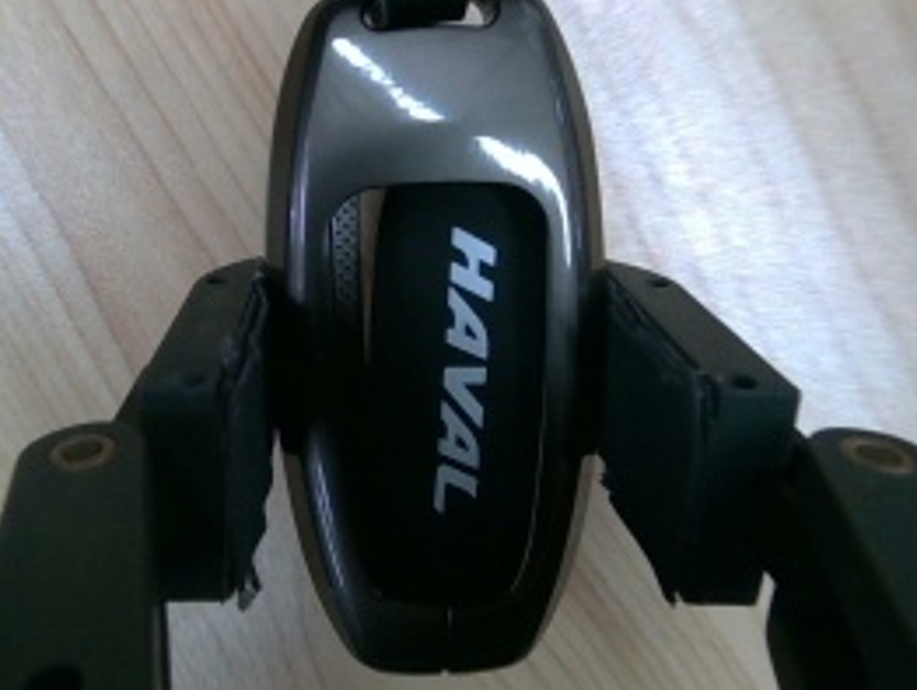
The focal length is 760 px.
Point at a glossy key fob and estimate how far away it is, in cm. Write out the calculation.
Location: (435, 257)
Opposite edges: (278, 327), (582, 327)
Size in the image = 582 - 278 = 304 px
Physical size ~ 3.3 cm
Distance = focal length * physical size / size in the image = 760 * 3.3 / 304 = 8.2 cm
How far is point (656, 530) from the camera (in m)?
0.07
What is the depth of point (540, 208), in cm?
7.8
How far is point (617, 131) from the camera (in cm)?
11.0
